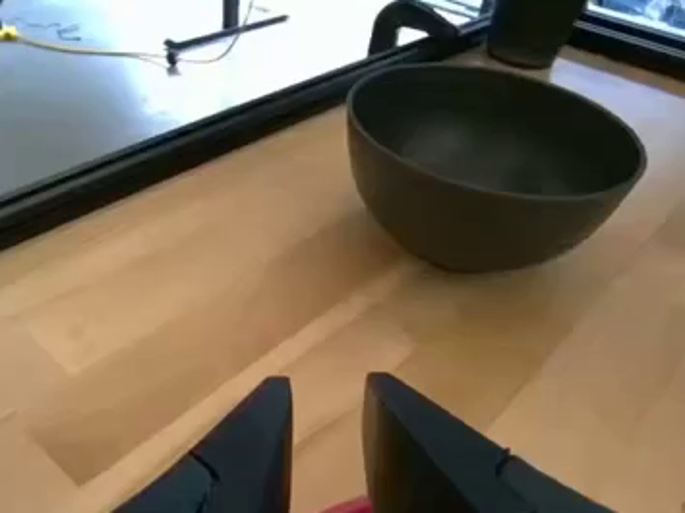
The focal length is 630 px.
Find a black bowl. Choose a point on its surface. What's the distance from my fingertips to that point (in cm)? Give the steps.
Where the fingertips would meet: at (326, 408), depth ≈ 11.0 cm
Black bowl: at (498, 163), depth ≈ 38.8 cm
Ahead = object depth - fingertip depth = 38.8 - 11.0 = 27.8 cm
Right of the fingertips ≈ 13.3 cm
Down from the fingertips ≈ -10.3 cm
Distance = √(ahead² + right² + down²) = √(27.8² + 13.3² + (-10.3)²) = 32.5 cm
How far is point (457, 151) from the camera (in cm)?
39.3
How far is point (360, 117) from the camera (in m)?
0.351
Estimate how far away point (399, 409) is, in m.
0.089
